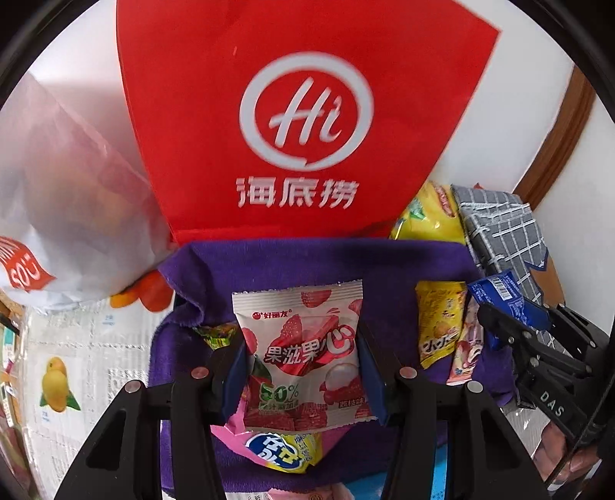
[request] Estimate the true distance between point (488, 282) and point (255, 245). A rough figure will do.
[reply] 206mm
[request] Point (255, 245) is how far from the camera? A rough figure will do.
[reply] 212mm
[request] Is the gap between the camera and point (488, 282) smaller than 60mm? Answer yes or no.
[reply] no
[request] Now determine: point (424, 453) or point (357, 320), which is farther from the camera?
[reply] point (357, 320)
